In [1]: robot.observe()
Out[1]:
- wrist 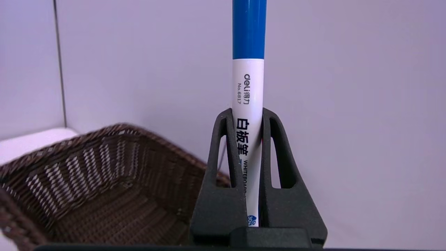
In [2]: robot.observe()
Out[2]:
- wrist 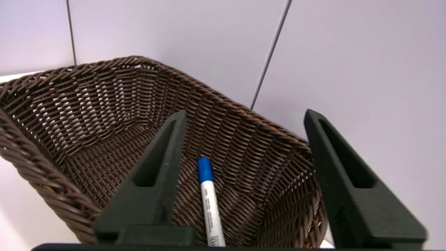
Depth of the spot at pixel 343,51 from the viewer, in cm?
21.1 centimetres
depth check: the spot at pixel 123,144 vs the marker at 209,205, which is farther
The spot at pixel 123,144
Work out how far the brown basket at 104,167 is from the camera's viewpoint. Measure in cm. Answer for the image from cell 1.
39.6 centimetres
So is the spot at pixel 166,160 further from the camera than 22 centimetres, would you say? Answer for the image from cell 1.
Yes
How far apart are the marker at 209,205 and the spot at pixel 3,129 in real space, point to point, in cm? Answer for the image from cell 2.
21.4 centimetres
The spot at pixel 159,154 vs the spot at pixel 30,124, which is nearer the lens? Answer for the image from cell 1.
The spot at pixel 159,154
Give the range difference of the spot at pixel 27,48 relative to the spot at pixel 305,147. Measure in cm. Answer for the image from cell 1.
17.7 centimetres
